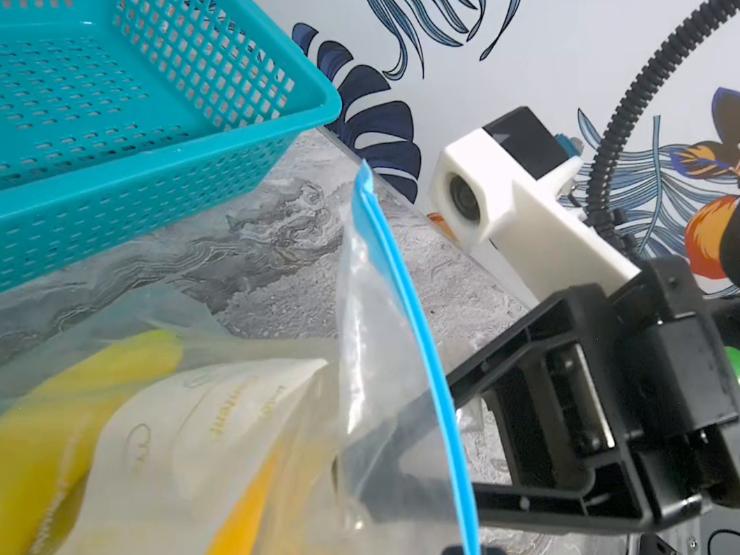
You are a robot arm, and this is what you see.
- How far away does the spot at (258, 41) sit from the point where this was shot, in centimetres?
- Approximately 41.2 cm
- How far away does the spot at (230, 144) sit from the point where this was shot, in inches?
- Approximately 12.4 in
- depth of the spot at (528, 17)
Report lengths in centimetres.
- Approximately 44.1 cm
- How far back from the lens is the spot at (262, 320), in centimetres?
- Approximately 37.3 cm
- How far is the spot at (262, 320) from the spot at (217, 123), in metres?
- Approximately 0.179 m
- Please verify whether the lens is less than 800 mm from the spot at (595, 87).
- Yes
